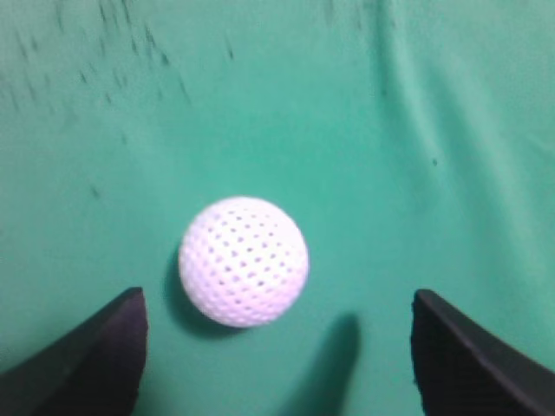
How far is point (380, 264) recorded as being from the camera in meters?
0.158

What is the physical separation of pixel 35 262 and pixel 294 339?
99 millimetres

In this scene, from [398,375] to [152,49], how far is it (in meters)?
0.150

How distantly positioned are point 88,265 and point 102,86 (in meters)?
0.064

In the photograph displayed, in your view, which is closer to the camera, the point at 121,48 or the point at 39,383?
the point at 39,383

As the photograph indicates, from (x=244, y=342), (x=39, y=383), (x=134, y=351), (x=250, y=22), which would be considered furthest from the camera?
(x=244, y=342)

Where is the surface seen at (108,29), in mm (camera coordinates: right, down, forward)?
(-56, -53, 140)

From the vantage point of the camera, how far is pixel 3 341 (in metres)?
0.161

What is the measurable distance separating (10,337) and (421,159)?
165 mm

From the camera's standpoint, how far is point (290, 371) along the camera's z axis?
16.6 centimetres

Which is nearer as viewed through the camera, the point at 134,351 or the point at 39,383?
the point at 39,383

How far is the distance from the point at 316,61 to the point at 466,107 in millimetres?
54

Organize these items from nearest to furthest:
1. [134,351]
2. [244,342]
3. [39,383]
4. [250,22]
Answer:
[39,383] → [134,351] → [250,22] → [244,342]

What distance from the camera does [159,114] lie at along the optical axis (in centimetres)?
14.6

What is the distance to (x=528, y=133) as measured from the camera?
15.0cm

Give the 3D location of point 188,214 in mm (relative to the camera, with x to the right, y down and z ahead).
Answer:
(-33, 8, 153)

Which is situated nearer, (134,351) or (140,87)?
(134,351)

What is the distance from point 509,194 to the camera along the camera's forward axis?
0.504ft

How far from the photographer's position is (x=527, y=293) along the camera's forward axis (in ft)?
0.527

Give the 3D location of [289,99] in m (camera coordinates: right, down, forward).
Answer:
(0.003, -0.032, 0.146)

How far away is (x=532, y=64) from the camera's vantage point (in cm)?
14.6

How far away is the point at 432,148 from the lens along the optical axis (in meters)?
0.150

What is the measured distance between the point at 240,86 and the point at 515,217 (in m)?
0.109
